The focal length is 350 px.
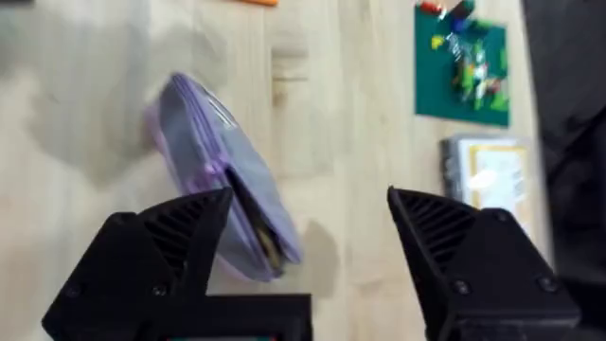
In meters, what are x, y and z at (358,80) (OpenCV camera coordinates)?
(0.067, -0.110, 0.451)

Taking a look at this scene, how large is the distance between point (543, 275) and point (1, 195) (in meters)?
0.419

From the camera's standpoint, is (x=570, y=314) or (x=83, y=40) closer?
(x=570, y=314)

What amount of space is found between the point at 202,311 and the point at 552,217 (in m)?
2.014

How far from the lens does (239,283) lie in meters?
0.369

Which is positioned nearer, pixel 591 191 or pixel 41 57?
pixel 41 57

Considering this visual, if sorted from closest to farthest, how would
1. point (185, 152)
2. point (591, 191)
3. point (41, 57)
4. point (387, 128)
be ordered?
point (185, 152), point (41, 57), point (387, 128), point (591, 191)

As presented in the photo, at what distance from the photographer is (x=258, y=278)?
0.327 metres

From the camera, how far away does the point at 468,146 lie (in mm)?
441

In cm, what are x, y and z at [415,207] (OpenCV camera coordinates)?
(5.4, 2.1, 17.4)

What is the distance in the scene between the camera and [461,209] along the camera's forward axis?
169 mm

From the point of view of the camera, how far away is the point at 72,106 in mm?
352

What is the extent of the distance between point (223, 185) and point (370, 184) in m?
0.208

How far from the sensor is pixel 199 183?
0.293 metres

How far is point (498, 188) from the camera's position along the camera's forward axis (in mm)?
446

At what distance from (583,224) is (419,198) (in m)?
2.052

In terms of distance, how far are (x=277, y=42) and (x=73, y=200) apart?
0.927ft

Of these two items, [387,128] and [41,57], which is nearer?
[41,57]

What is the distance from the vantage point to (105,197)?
346mm

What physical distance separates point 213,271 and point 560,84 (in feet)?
6.579

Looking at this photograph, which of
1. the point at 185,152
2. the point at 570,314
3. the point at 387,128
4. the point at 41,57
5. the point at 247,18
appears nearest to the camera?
the point at 570,314

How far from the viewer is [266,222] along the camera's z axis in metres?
0.306

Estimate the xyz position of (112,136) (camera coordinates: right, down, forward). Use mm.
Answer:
(-201, -30, 357)
